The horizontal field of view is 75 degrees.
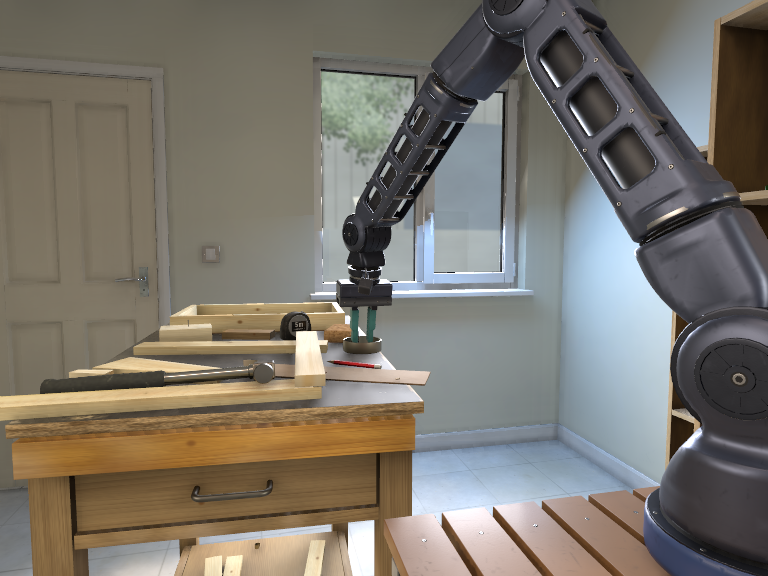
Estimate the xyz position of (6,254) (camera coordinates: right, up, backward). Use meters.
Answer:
(-1.790, 0.159, -2.389)

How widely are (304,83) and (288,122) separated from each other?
22.0 centimetres

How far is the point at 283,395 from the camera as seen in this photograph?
733 mm

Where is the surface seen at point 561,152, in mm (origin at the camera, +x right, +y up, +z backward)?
(1050, 802, -2980)

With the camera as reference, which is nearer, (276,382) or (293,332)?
(276,382)

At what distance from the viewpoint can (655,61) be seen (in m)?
2.294

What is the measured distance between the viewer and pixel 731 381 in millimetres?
478

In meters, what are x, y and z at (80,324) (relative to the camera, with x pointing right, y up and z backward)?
(-1.491, -0.179, -2.475)

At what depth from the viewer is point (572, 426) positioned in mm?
2971

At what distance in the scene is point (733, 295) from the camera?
491mm

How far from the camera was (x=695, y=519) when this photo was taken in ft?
1.639

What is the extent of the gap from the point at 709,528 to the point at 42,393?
84.2cm

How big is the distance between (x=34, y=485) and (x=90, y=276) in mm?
2086

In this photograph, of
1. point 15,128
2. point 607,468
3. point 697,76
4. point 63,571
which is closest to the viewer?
point 63,571

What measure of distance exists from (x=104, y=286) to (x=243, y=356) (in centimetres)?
181.8

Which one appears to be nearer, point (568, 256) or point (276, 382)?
point (276, 382)

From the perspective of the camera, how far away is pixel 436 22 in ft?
9.036

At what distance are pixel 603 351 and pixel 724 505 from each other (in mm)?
2368

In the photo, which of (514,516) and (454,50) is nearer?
(514,516)

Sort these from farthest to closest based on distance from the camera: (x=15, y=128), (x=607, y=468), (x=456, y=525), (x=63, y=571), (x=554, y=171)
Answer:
1. (x=554, y=171)
2. (x=607, y=468)
3. (x=15, y=128)
4. (x=63, y=571)
5. (x=456, y=525)

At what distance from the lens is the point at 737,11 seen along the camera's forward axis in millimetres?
1151

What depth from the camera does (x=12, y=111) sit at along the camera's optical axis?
234.5 cm

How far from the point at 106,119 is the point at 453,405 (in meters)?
2.362
